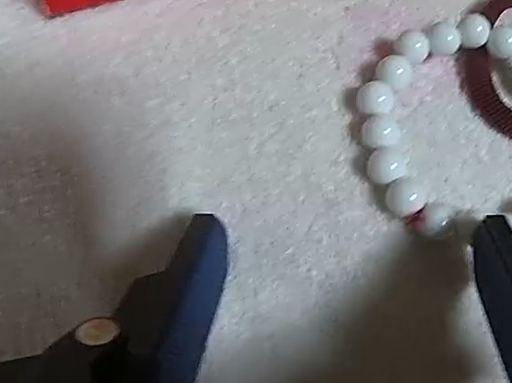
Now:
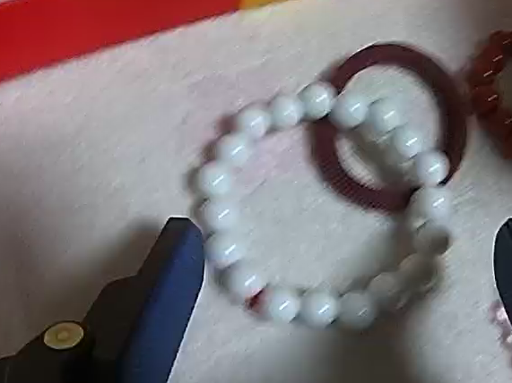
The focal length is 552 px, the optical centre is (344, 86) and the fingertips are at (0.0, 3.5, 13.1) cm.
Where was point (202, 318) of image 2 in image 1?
[361, 234]
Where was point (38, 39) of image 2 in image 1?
out of view
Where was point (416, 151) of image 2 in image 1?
out of view
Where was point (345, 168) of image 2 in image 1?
[500, 96]
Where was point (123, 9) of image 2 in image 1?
out of view
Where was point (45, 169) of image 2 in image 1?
[194, 81]
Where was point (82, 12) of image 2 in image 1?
out of view
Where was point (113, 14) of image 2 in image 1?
out of view
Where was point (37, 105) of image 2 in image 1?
[183, 17]
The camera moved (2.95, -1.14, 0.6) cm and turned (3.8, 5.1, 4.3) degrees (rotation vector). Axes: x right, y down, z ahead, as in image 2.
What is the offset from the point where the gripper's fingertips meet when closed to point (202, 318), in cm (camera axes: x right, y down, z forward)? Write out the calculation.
Match in image 1: (361, 234)
Lens distortion: too large to triangulate
Estimated depth ≈ 12.0 cm
Right of the camera ≈ -3.4 cm
Down from the camera ≈ 5.5 cm
Offset = (right, down, depth) − fingertips = (-3.4, 5.5, 12.0) − (0.0, 3.5, 13.1) = (-3.4, 2.0, -1.1) cm
Is that point where the fingertips would close? maybe
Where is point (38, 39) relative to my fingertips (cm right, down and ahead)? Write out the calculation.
Match in image 1: out of view, so can't triangulate
Estimated depth ≈ 14.0 cm
Right of the camera ≈ -8.8 cm
Down from the camera ≈ -1.3 cm
Offset = (right, down, depth) − fingertips = (-8.8, -1.3, 14.0) − (0.0, 3.5, 13.1) = (-8.8, -4.8, 0.9) cm
Is that point where the fingertips would close? no
